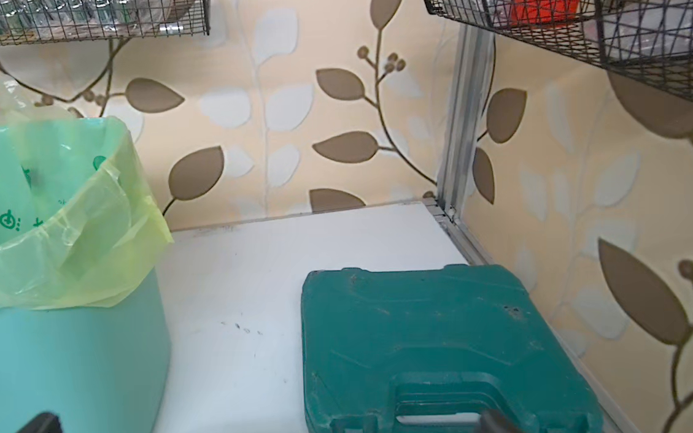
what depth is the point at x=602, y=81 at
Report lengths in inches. Estimated at 17.1 in.
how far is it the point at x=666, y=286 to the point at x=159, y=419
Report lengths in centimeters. I'd say 47.4 cm.
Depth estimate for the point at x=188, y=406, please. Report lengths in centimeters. 41.6 cm.
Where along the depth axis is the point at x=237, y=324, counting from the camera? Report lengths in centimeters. Somewhere near 50.8 cm.
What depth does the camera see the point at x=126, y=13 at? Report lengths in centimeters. It's 37.9 cm away.
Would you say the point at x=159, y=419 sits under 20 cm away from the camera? Nope
